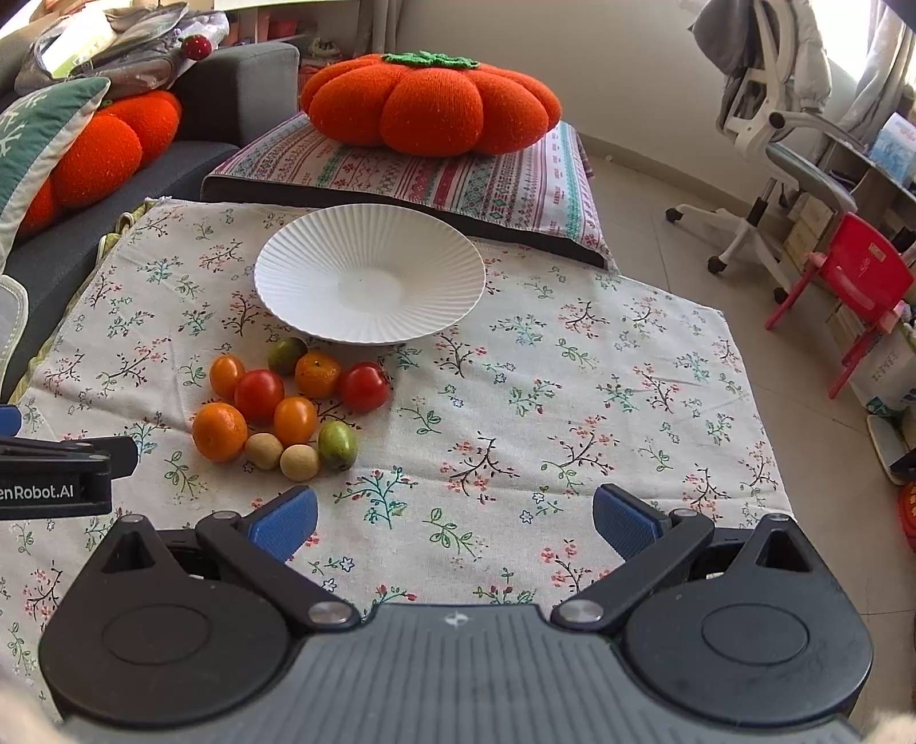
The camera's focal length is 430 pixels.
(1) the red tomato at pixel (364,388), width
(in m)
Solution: Approximately 0.037 m.
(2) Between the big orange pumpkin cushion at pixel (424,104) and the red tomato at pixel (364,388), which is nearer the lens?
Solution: The red tomato.
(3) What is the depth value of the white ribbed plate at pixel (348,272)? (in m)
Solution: Approximately 0.412 m.
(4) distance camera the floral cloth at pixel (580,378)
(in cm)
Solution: Approximately 38.3 cm.
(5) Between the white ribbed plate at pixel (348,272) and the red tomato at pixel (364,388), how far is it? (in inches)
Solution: Approximately 6.4 in.
